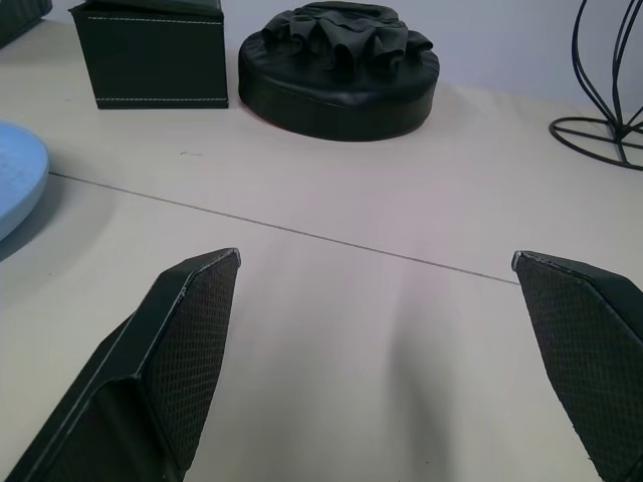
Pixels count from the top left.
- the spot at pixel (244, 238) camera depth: 0.233 metres
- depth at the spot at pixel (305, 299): 0.197 metres
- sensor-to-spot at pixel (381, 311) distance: 0.195 metres
